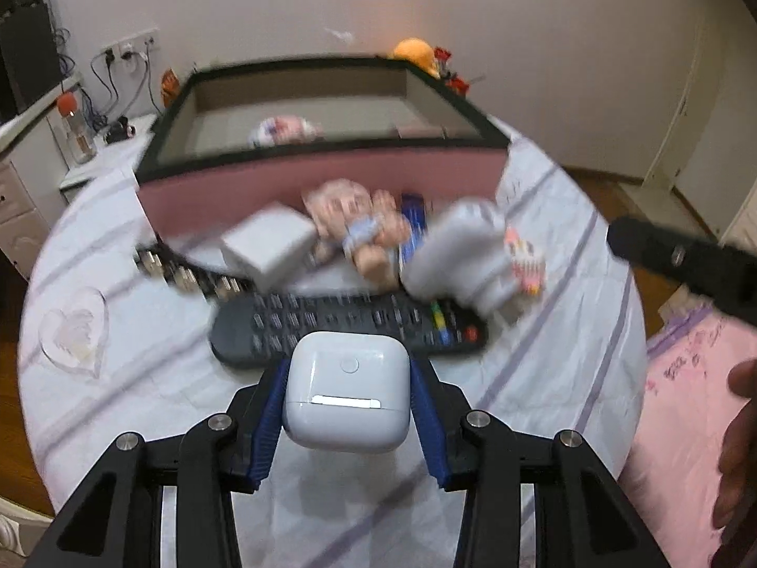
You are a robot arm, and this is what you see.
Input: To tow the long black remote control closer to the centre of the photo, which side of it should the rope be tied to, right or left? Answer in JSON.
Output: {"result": "right"}
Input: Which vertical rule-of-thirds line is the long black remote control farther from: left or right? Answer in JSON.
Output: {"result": "right"}
